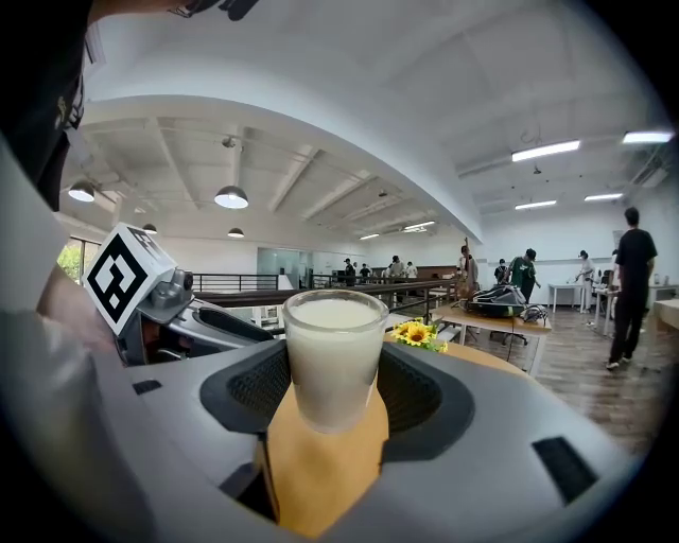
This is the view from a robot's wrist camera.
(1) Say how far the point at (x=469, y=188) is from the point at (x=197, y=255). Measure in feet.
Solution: 28.7 feet
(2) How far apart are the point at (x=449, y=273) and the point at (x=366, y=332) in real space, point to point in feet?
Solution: 21.4 feet
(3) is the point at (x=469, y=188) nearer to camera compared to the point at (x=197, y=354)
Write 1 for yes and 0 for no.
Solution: 0
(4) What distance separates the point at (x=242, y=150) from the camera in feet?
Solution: 6.8 feet
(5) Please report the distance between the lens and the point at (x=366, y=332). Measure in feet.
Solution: 0.2 feet
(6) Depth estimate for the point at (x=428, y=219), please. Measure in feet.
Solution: 18.0 feet
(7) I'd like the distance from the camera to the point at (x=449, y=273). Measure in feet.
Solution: 16.9 feet
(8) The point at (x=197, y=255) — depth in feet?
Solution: 15.3 feet
